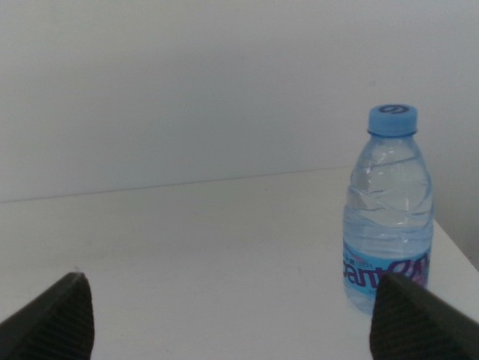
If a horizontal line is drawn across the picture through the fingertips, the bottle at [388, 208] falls above it.
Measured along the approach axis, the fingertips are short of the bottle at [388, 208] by 212 millimetres.
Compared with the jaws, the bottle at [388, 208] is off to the right.
